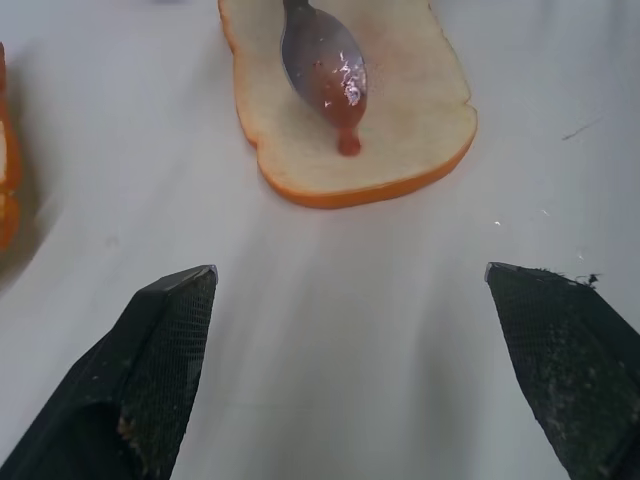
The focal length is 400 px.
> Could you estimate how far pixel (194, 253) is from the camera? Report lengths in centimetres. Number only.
16.0
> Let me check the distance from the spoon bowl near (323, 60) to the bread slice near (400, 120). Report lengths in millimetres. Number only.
42
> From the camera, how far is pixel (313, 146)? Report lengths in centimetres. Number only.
16.3
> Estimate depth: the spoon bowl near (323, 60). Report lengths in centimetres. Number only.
14.3
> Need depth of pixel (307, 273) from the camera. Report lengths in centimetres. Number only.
15.3
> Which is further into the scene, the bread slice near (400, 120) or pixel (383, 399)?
bread slice near (400, 120)
